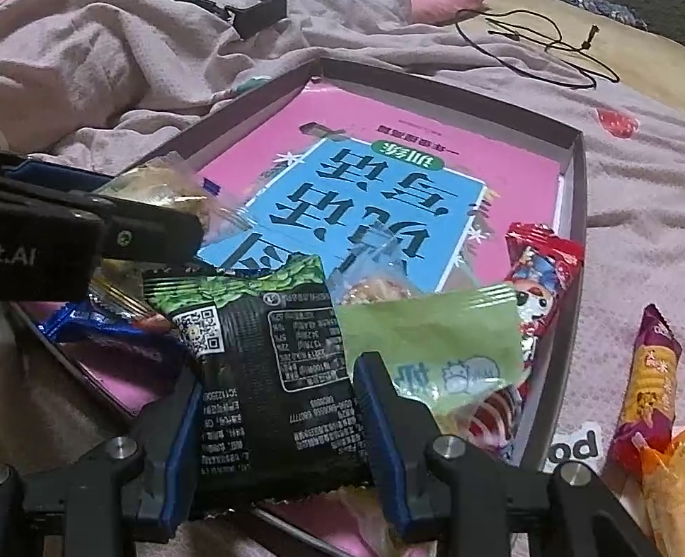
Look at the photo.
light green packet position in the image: (433, 345)
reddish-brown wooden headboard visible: No.
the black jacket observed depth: Not found.
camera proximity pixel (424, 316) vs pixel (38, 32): Pixel (424, 316).
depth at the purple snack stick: 0.15 m.
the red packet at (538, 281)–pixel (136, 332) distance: 0.15 m.
